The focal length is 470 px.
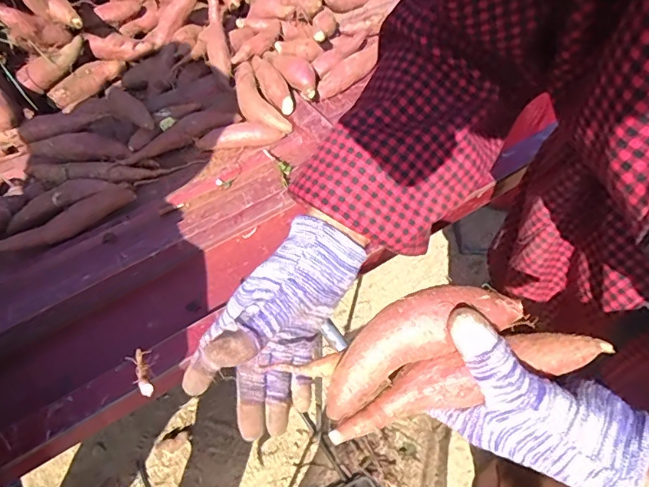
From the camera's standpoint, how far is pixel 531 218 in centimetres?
44.9

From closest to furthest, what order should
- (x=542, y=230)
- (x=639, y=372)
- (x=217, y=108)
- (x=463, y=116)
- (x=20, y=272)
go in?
(x=463, y=116), (x=639, y=372), (x=542, y=230), (x=20, y=272), (x=217, y=108)

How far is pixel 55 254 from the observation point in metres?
0.642

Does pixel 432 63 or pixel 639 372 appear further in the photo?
pixel 639 372

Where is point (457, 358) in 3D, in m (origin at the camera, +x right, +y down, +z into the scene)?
(0.081, 0.071, 0.294)

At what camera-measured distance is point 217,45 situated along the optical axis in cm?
80.9

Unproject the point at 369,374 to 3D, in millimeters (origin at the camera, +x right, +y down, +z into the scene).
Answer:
(27, 79, 287)

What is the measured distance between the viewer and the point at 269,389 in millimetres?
347

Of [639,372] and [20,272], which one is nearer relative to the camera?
[639,372]

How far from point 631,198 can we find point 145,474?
121.5 centimetres

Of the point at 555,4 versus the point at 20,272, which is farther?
the point at 20,272

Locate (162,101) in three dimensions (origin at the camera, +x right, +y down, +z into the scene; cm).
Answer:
(-29.5, -25.9, 83.1)

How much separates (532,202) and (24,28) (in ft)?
2.772

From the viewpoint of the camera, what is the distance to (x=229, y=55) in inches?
32.41

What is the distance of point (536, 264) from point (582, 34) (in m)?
0.254

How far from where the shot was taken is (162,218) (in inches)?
26.67

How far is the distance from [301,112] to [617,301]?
540 millimetres

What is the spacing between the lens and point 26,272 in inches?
24.66

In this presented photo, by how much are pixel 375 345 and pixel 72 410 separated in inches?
14.72

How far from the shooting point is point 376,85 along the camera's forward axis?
13.88 inches

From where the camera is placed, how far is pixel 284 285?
30.1 centimetres

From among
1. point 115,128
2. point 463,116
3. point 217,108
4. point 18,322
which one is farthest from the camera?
point 217,108

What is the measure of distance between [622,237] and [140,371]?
0.384 metres
